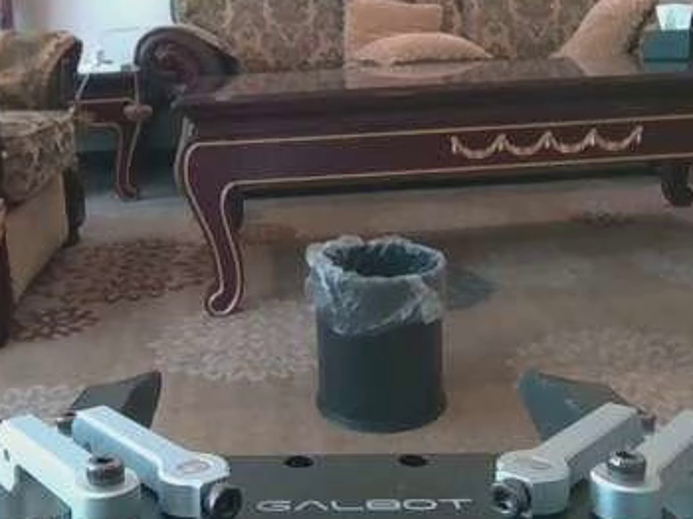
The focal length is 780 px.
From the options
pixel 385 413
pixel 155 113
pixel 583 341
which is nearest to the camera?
pixel 385 413

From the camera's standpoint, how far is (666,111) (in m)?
1.85

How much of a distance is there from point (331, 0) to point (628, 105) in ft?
6.36

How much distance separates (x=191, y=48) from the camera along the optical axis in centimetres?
283.8

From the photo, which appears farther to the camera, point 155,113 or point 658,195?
point 155,113

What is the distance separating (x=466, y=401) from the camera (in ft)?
4.65

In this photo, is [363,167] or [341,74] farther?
[341,74]

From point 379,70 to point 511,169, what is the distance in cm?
78.1

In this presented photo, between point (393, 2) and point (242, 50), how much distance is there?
27.76 inches

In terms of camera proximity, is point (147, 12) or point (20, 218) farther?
point (147, 12)

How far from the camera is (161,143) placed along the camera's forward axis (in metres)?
3.62

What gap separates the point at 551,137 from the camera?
1.83 meters

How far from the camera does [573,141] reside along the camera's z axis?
1.84 m

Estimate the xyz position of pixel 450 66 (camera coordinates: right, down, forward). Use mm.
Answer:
(302, -565, 2270)

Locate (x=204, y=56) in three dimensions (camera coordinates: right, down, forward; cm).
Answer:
(-53.0, -76.1, 285.6)

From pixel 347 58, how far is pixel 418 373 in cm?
226.4

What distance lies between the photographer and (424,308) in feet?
4.11

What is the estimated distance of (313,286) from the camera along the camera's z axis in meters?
1.30

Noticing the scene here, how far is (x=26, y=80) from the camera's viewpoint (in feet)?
7.12

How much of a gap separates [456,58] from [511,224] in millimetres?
789

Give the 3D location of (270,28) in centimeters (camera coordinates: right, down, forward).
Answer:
(-34.0, -102.8, 340.4)

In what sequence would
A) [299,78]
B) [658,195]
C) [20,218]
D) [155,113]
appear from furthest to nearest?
[155,113], [658,195], [299,78], [20,218]

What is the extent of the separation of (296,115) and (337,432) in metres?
0.74
